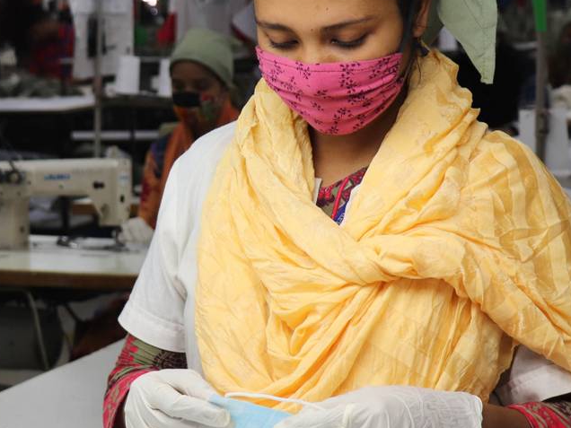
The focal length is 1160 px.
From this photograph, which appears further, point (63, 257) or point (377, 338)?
point (63, 257)

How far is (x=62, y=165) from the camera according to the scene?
3871 millimetres

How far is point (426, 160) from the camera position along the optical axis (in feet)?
4.62

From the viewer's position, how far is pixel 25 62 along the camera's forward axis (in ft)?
32.3

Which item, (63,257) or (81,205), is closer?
(63,257)

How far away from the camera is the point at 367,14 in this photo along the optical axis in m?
1.41

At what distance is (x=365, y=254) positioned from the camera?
51.8 inches

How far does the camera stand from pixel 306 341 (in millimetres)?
1334

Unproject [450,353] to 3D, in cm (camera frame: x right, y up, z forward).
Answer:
(19, -16, 134)

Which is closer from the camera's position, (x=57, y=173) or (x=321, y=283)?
(x=321, y=283)

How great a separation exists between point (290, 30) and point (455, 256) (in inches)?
13.7

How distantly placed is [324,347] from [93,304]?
3.18 meters

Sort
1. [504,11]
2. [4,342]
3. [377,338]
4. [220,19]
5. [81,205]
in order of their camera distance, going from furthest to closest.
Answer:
1. [504,11]
2. [220,19]
3. [81,205]
4. [4,342]
5. [377,338]

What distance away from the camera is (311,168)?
150cm

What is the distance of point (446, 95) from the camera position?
4.85ft

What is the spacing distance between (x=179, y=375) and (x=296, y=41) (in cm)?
44

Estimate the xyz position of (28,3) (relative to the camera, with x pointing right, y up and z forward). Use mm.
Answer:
(-2210, 1813, 9868)

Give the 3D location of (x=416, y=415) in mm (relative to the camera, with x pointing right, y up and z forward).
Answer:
(132, -205, 1182)

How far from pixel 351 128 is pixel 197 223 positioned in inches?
9.3

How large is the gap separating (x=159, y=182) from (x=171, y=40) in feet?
10.4

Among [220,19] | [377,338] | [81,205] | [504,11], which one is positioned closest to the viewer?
[377,338]

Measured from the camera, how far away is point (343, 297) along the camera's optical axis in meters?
1.32

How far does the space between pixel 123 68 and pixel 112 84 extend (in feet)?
4.94
